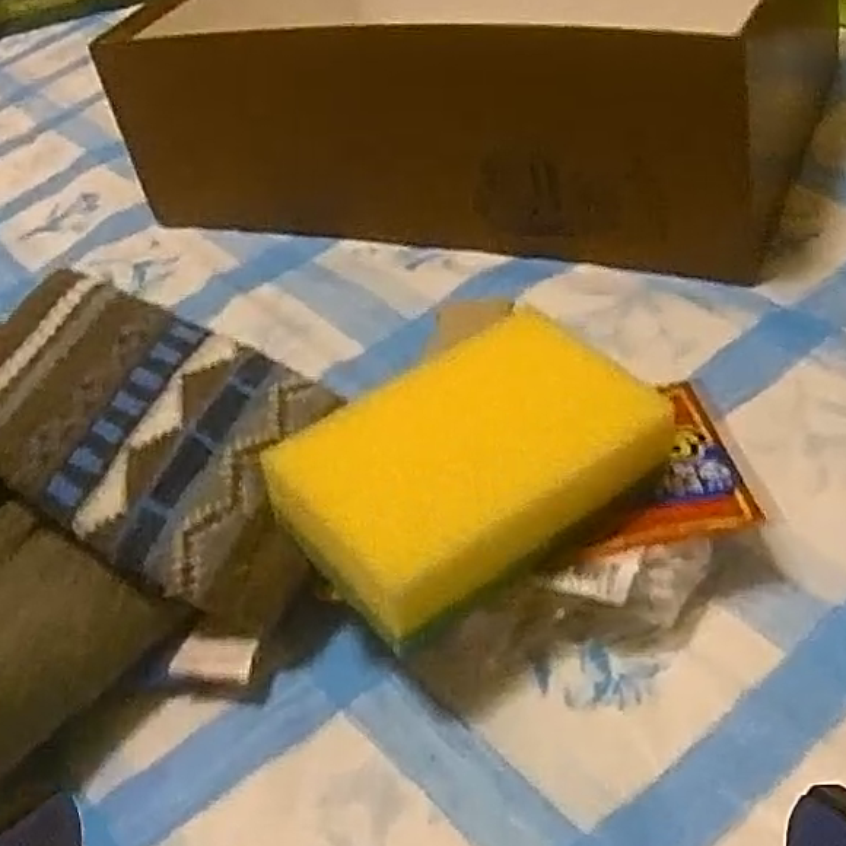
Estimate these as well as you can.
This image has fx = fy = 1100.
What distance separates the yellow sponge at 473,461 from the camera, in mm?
322 mm.
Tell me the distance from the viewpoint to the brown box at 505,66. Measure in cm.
42.3 cm.
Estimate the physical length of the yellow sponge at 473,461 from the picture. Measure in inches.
4.5 in.
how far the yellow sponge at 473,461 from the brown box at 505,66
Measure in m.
0.200 m.
